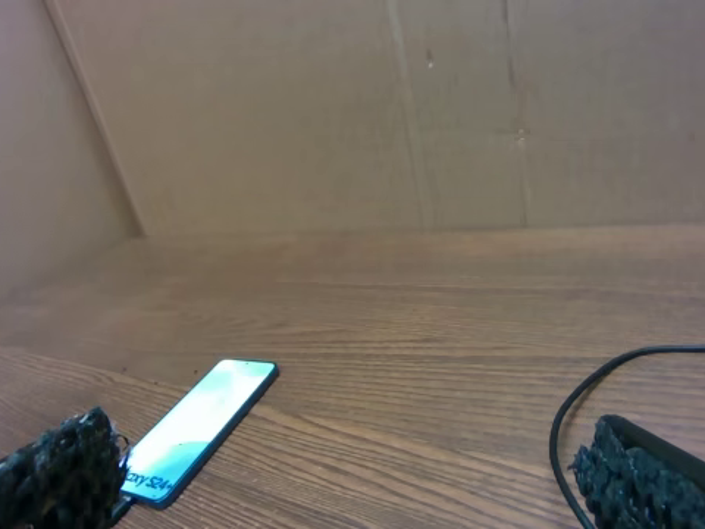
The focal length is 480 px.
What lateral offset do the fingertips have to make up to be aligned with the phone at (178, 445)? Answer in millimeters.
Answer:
left by 151 mm
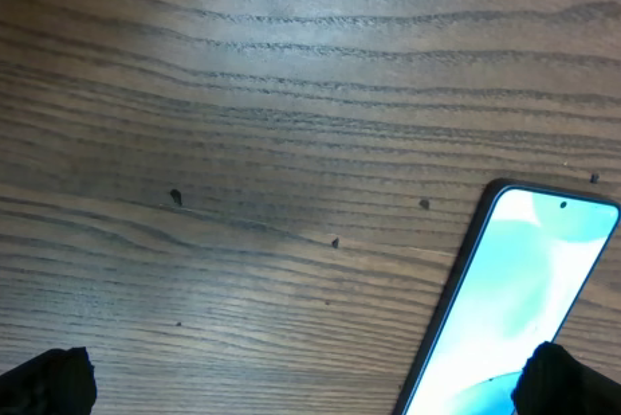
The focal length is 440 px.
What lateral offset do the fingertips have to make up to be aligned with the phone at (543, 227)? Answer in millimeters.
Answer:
right by 118 mm
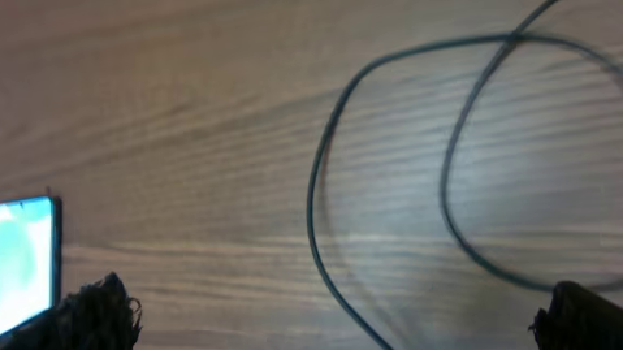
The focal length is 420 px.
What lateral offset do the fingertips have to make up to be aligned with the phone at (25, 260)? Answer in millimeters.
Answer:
left by 297 mm
